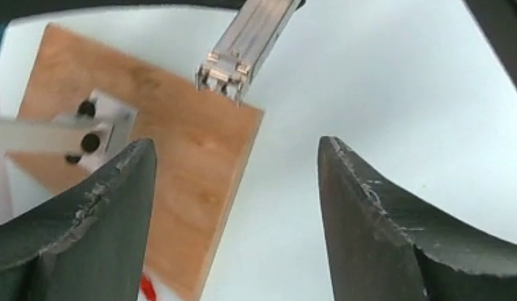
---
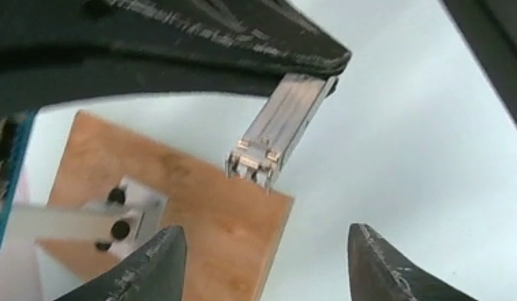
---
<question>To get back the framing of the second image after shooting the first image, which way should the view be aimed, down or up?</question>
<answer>up</answer>
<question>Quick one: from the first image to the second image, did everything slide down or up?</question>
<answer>down</answer>
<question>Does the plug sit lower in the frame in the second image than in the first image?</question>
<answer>yes</answer>
